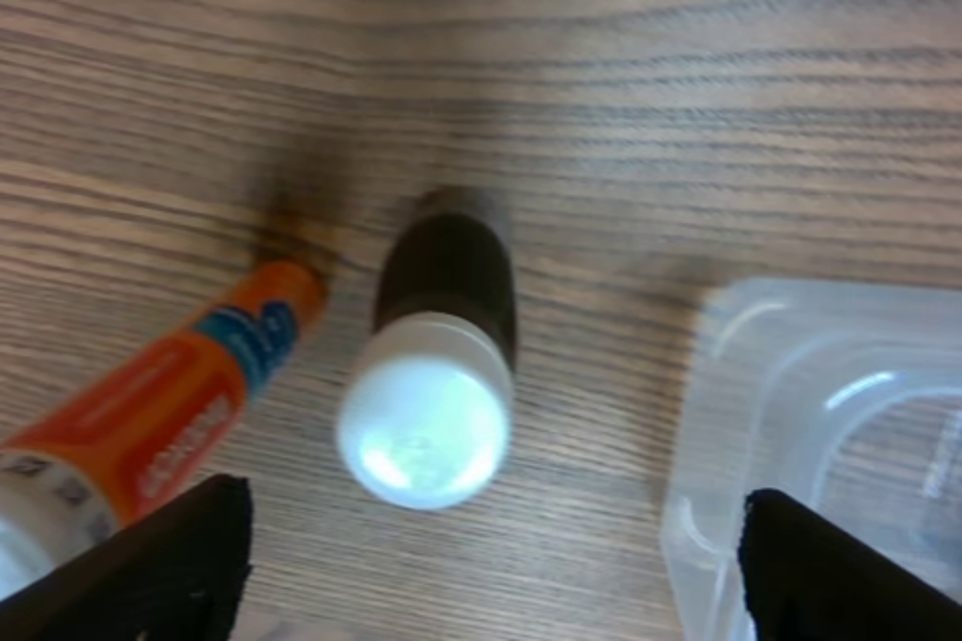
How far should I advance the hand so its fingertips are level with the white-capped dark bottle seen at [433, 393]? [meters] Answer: 0.014 m
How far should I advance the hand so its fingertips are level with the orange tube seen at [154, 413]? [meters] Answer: 0.027 m
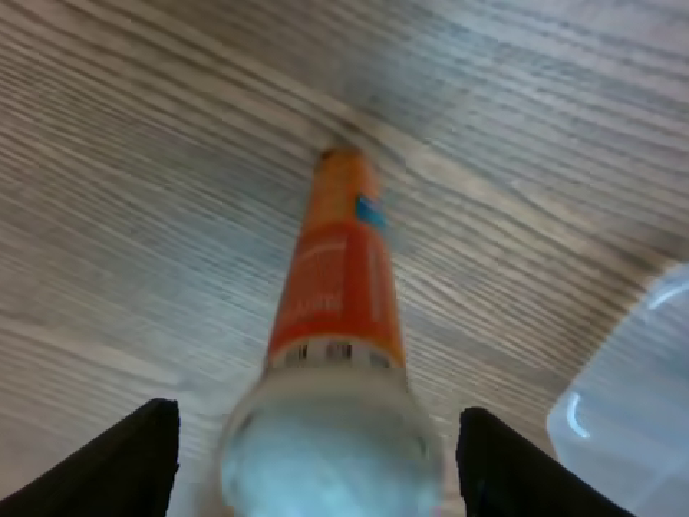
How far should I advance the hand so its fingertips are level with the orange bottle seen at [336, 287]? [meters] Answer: 0.011 m
